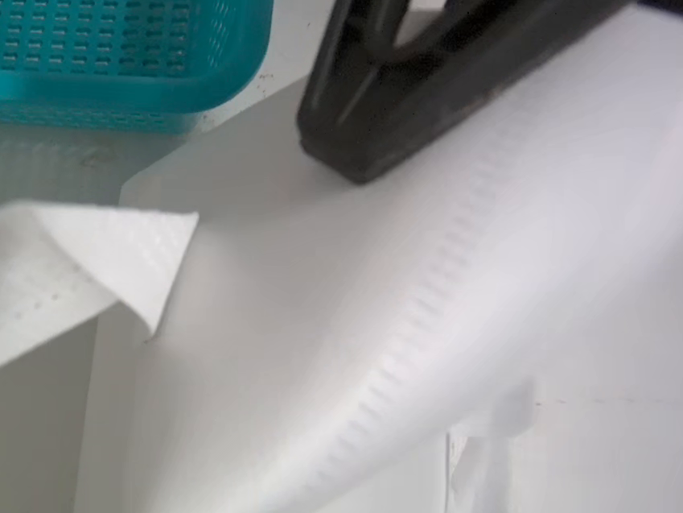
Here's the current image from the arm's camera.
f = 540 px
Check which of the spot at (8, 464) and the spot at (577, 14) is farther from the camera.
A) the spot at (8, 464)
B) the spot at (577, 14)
A) the spot at (8, 464)
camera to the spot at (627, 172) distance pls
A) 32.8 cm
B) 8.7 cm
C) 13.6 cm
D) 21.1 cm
B) 8.7 cm
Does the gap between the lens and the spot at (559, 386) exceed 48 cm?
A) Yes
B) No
B) No
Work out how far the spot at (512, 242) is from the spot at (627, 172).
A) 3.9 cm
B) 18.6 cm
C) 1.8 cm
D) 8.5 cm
C) 1.8 cm
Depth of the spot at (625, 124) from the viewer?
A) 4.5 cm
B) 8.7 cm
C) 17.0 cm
B) 8.7 cm
